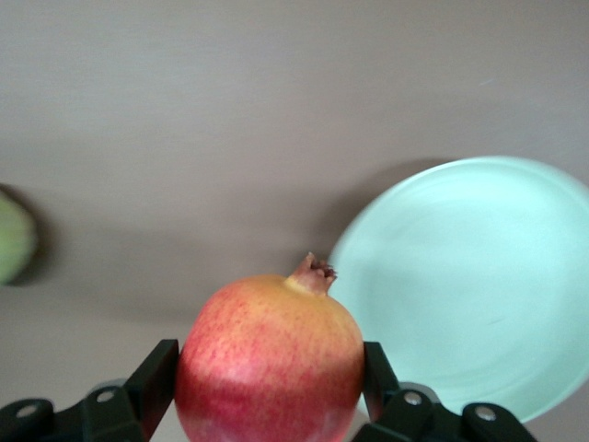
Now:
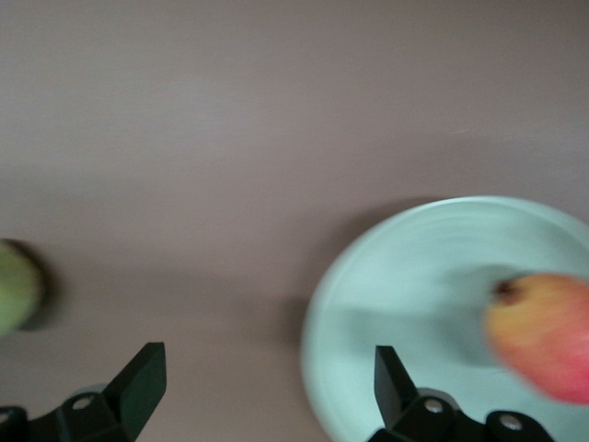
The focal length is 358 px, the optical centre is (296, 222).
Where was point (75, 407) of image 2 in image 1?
on the gripper
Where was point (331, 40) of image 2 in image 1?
out of view
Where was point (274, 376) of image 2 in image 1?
hidden
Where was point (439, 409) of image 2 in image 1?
on the gripper
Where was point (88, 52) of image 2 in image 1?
out of view
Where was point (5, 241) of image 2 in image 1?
out of view
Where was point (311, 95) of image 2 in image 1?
[353, 32]
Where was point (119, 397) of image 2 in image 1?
on the gripper
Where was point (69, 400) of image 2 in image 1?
on the gripper
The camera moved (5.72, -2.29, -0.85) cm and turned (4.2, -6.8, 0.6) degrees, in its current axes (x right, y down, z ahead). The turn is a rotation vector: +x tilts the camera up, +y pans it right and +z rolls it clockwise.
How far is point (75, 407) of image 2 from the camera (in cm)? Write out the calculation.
In image 1: it moves with the camera, so can't triangulate
Depth by eye: about 10.2 cm
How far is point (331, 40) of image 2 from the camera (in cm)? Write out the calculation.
In image 1: out of view, so can't triangulate
Depth by eye: about 25.3 cm
